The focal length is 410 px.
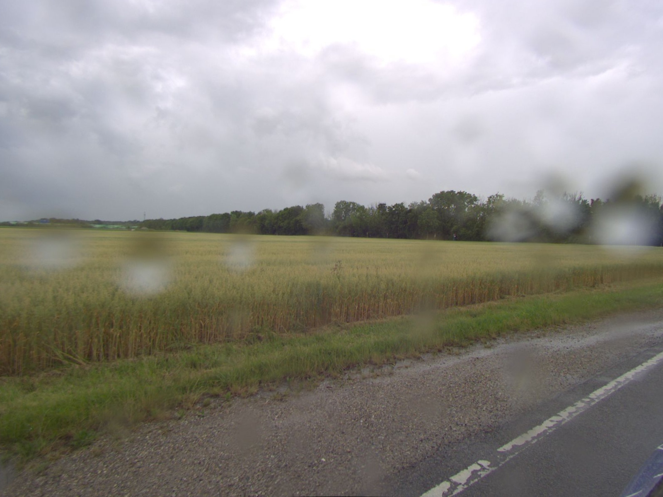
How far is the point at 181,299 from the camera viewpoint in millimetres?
6664

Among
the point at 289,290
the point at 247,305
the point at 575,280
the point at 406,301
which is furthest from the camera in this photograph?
the point at 575,280

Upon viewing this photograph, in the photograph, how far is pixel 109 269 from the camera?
9.02m

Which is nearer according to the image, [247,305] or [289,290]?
[247,305]

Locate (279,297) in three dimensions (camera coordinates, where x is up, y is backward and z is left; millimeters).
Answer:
(-889, -7770, 968)

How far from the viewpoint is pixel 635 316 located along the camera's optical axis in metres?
8.56

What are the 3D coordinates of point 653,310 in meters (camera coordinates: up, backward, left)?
(-1.36, -9.25, -7.35)

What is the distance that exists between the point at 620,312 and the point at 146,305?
31.3 ft

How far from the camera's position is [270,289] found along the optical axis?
8.02 metres

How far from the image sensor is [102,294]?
20.6 ft

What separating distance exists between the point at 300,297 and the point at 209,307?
206 cm

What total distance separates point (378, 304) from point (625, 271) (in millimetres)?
17041

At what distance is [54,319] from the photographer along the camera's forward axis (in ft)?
18.9

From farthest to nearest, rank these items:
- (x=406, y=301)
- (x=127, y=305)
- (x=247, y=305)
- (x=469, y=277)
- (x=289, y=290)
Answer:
(x=469, y=277) → (x=406, y=301) → (x=289, y=290) → (x=247, y=305) → (x=127, y=305)

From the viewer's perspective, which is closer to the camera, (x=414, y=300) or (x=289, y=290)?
(x=289, y=290)

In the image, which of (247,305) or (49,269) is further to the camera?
(49,269)

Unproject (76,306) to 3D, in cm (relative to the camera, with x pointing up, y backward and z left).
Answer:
(-79, -590, 359)

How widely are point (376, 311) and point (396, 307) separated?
0.80 m

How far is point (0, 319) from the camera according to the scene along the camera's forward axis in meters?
5.44

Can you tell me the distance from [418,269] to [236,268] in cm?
526

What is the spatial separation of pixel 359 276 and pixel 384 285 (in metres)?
1.10

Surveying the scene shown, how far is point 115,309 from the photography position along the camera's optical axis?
608 cm

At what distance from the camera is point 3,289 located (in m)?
6.28
